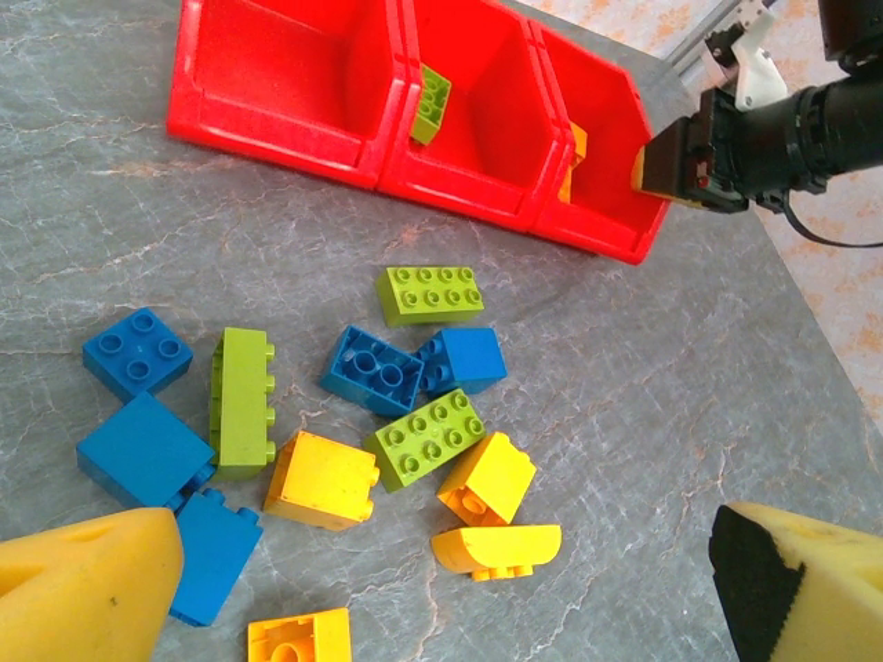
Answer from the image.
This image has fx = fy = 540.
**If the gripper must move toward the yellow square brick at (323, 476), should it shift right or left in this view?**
left

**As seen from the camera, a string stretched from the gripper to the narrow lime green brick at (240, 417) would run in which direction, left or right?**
left

